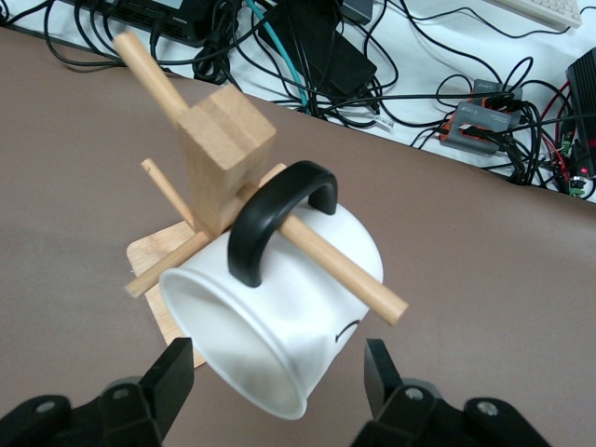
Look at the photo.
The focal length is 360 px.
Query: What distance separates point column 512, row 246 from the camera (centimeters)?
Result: 55.2 cm
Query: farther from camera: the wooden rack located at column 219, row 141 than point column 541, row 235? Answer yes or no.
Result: no
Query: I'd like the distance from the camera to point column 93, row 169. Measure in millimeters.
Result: 447 mm
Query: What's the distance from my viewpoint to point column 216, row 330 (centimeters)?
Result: 21.5 cm
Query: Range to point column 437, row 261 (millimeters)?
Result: 517 mm
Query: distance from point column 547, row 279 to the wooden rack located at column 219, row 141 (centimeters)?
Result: 59.8 cm
